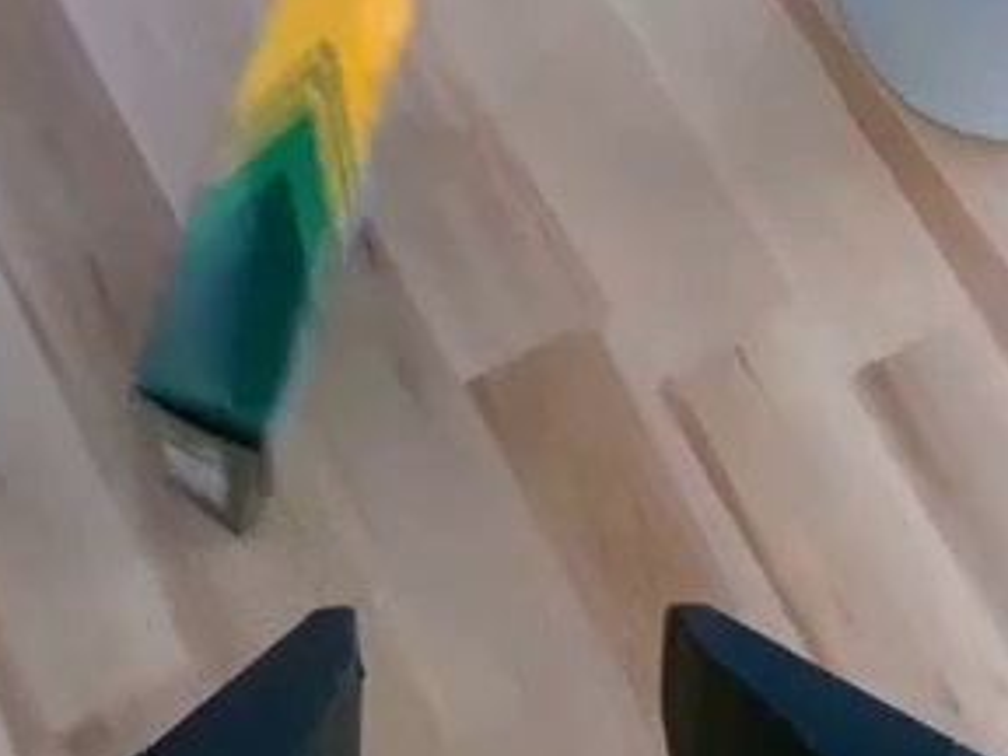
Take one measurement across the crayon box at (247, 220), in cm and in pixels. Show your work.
Physical size ≈ 2.8 cm
Edge pixels: (195, 204), (342, 250)
Apparent size = √((342 - 195)² + (250 - 204)²) = 154 px
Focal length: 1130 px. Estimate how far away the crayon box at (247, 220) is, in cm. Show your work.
Depth = focal length · physical size / apparent size = 1130 · 2.8 / 154 = 20.5 cm
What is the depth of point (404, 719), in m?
0.263
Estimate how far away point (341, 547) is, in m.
0.270
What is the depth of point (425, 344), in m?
0.284
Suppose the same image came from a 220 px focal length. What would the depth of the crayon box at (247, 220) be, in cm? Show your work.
Depth = focal length · physical size / apparent size = 220 · 2.8 / 154 = 4.0 cm
